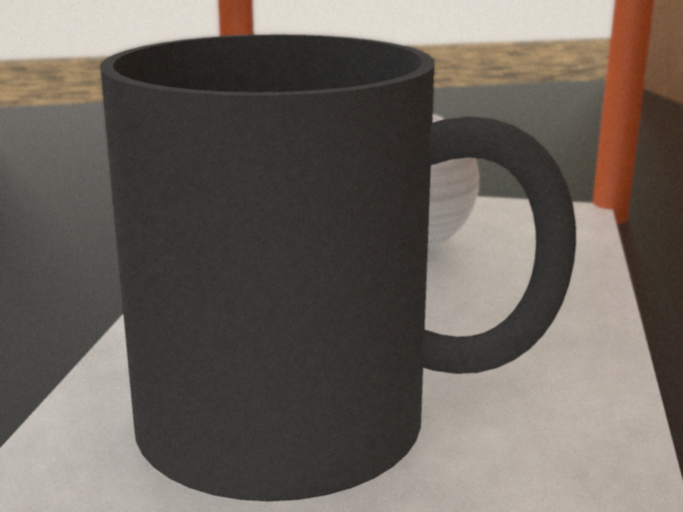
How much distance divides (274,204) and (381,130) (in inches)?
1.12

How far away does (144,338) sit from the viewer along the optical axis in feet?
0.752

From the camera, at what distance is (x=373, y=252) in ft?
0.707

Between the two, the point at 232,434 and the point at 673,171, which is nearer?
the point at 232,434

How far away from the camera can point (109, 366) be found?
294mm

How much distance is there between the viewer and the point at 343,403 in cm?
22.5

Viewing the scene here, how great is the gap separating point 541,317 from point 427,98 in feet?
0.206

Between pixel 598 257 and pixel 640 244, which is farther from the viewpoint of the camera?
pixel 640 244

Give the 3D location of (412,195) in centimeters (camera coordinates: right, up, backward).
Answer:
(1.7, 1.4, -22.1)

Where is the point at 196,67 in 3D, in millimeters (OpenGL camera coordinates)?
(-40, 52, -261)

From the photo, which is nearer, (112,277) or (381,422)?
(381,422)

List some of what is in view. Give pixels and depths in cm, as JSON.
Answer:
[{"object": "mug", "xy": [297, 254], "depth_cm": 20.7}]

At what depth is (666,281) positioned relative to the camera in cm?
37.2

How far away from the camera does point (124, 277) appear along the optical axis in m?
0.232

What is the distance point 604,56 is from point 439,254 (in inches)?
186.81

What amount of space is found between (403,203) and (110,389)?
116mm

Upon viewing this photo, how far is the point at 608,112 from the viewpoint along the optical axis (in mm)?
418

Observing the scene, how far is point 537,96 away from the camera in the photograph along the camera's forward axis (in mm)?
683
